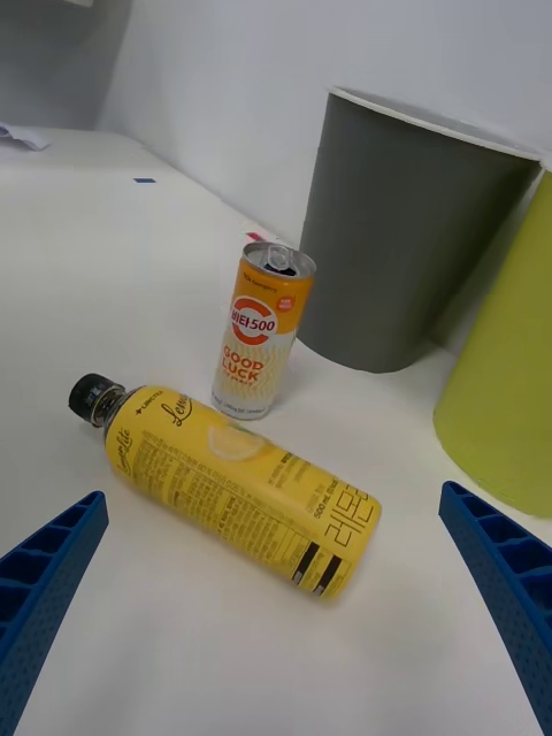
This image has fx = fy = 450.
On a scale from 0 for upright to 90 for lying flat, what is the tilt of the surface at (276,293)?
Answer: around 2°
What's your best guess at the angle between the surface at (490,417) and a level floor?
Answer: around 86°
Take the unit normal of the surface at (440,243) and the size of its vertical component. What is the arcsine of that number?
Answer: around 7°
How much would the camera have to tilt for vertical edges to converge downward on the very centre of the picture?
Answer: around 54°
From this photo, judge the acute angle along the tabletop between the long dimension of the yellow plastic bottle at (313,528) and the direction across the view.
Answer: around 27°
